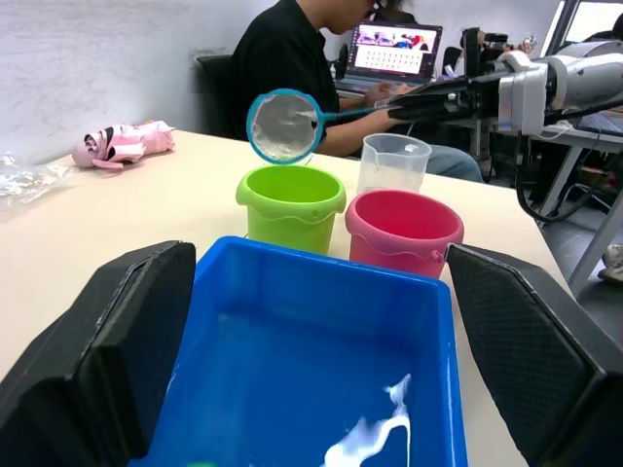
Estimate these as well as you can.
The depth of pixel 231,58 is 107.0 centimetres.
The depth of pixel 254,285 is 34.0 centimetres.
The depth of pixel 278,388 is 28.7 centimetres.
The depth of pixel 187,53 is 95.4 centimetres.
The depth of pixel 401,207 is 41.8 centimetres.
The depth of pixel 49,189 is 54.9 centimetres.
